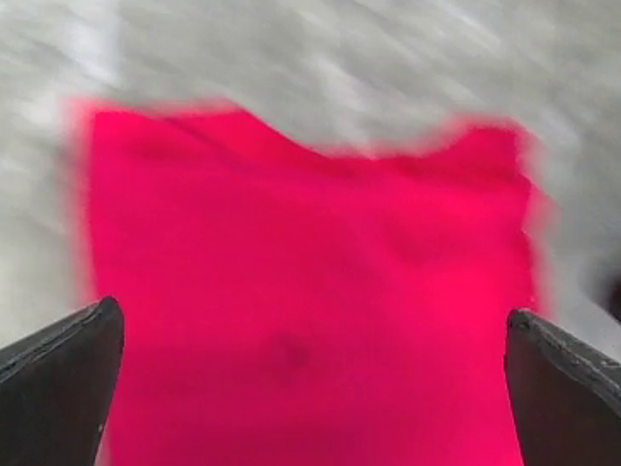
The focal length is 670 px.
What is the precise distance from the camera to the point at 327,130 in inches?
13.15

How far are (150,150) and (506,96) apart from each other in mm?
210

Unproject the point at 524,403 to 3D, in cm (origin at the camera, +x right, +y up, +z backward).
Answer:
(4.3, -3.5, -13.2)

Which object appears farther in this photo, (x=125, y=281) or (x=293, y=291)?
(x=293, y=291)

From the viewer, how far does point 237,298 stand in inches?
11.46

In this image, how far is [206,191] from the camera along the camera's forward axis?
0.963ft

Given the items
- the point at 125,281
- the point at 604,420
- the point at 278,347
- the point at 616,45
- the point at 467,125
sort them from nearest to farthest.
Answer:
the point at 604,420 < the point at 125,281 < the point at 278,347 < the point at 467,125 < the point at 616,45

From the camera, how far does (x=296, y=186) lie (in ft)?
1.021

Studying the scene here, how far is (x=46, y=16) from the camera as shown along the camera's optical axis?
0.952 ft

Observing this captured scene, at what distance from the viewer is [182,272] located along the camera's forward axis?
11.16 inches

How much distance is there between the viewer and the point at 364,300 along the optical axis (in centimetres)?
31.6

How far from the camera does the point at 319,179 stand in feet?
1.039

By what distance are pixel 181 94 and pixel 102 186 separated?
0.193ft

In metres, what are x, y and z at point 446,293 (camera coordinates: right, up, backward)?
(0.068, -0.030, -0.329)

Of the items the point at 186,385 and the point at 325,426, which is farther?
the point at 325,426

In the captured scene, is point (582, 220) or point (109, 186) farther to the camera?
point (582, 220)

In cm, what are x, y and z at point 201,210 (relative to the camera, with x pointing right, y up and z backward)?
(-4.7, 1.0, -29.1)

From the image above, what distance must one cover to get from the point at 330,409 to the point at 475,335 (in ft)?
0.276

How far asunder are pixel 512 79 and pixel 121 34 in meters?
0.221

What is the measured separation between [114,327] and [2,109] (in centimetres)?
17.1

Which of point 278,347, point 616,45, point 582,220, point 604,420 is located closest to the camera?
point 604,420

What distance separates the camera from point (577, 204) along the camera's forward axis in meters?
0.392

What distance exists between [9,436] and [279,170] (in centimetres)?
22.2
